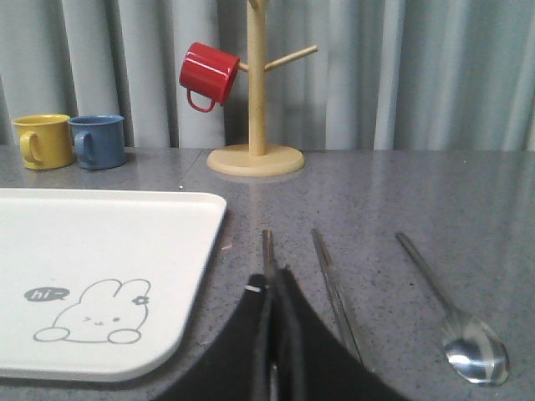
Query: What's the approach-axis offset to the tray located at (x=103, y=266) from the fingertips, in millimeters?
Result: 199 millimeters.
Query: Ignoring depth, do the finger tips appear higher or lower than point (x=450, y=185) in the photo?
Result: Lower.
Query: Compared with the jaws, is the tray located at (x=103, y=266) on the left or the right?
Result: Left.
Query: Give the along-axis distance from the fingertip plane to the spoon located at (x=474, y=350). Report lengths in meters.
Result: 0.104 meters.
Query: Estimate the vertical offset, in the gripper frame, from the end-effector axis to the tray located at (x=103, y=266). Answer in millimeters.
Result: Down: 108 millimeters.
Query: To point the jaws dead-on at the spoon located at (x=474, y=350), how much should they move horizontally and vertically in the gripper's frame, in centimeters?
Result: Right: 12.3 centimeters and down: 10.8 centimeters.
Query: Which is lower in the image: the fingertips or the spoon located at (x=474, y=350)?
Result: The spoon located at (x=474, y=350).
